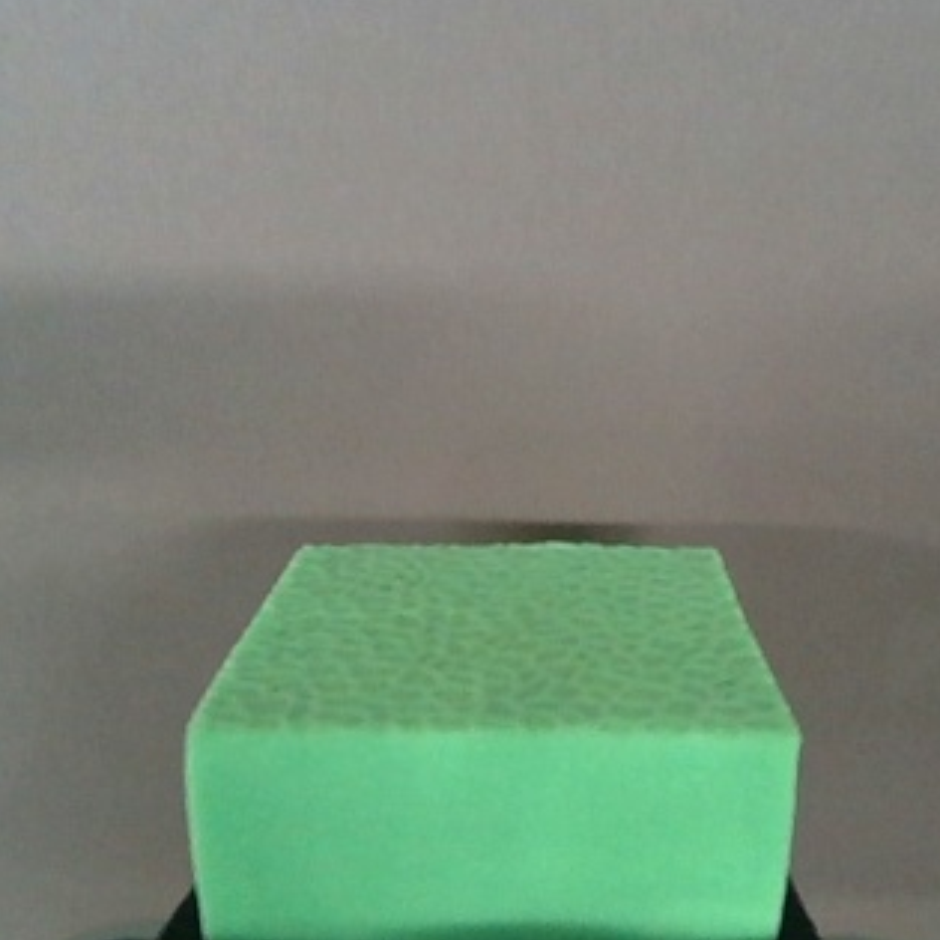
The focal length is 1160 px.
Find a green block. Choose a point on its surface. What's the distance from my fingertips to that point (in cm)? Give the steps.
Where the fingertips would meet: at (506, 903), depth ≈ 16.4 cm
Green block: at (493, 774), depth ≈ 11.4 cm
Forward = object depth - fingertip depth = 11.4 - 16.4 = -5.0 cm
Right of the fingertips ≈ 0.2 cm
Down from the fingertips ≈ -3.2 cm
Distance = √(forward² + right² + down²) = √((-5.0)² + 0.2² + (-3.2)²) = 5.9 cm
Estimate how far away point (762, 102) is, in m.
0.17
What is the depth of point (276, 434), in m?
0.20
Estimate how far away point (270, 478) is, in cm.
19.8
